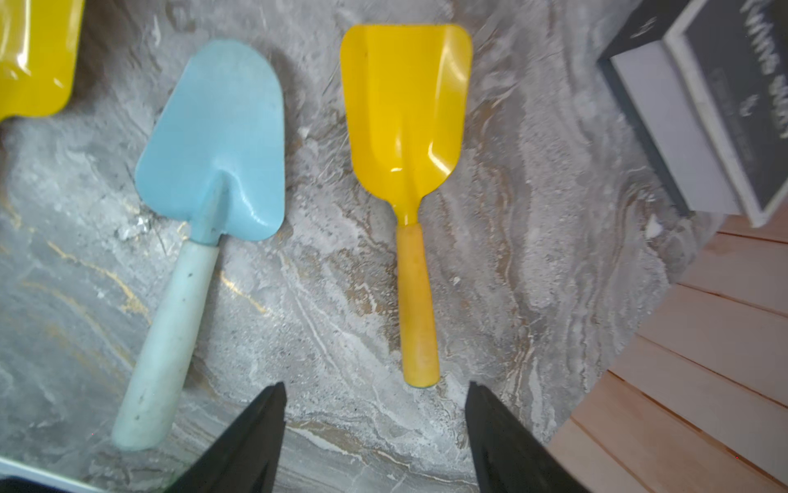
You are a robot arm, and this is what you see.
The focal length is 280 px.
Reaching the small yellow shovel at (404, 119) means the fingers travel 0.6 in right, 3.0 in up and 4.6 in forward.
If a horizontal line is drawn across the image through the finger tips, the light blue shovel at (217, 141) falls above it.
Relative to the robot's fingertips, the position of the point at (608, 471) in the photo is lower.
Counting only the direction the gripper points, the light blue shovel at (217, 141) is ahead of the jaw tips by 3.6 in.
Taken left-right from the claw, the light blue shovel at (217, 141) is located 3.4 in left.
